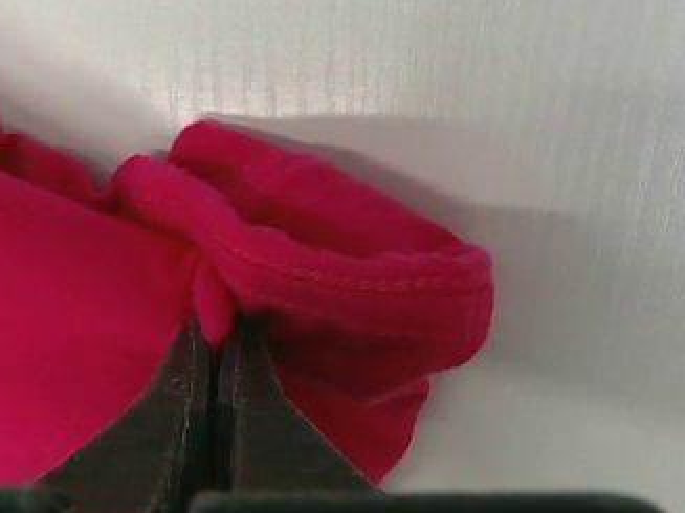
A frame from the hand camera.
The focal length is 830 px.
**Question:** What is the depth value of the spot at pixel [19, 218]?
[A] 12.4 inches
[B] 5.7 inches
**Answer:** B

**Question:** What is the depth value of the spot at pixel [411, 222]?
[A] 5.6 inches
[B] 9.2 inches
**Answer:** A

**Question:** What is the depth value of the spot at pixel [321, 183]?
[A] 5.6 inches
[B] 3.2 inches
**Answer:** A

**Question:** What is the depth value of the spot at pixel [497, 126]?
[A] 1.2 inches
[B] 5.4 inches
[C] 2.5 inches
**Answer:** B

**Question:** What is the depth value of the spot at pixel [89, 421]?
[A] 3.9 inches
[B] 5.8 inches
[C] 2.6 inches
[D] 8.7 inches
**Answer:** B

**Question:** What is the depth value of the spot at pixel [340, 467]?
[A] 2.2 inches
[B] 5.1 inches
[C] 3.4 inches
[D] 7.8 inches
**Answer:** C

